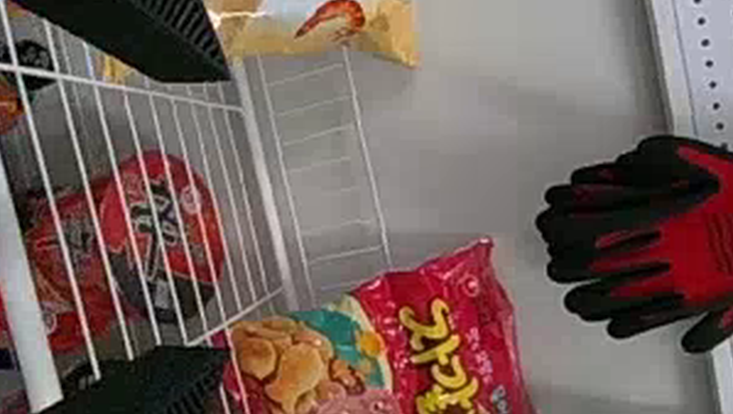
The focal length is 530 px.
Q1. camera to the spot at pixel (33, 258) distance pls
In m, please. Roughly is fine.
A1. 0.44

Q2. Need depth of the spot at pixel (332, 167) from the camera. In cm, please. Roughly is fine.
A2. 48

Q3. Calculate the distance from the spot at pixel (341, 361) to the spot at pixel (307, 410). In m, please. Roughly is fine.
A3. 0.04

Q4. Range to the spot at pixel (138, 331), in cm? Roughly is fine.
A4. 48

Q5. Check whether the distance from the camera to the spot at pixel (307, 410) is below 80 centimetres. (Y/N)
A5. Y.

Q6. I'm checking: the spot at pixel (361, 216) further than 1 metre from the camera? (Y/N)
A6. N.

